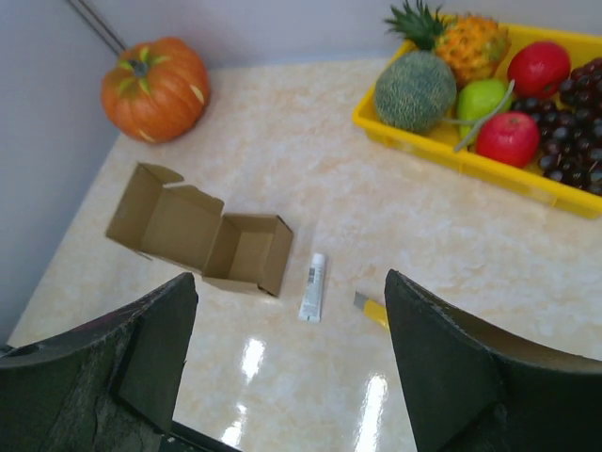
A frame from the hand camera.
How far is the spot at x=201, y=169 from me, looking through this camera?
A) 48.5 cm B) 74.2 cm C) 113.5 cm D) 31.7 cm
B)
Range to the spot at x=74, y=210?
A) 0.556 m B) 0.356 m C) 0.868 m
C)
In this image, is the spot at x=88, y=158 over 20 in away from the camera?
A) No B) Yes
B)
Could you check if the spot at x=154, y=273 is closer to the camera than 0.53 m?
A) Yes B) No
B)
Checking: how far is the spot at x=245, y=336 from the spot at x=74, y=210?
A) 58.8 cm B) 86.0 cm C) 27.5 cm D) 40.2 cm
A)
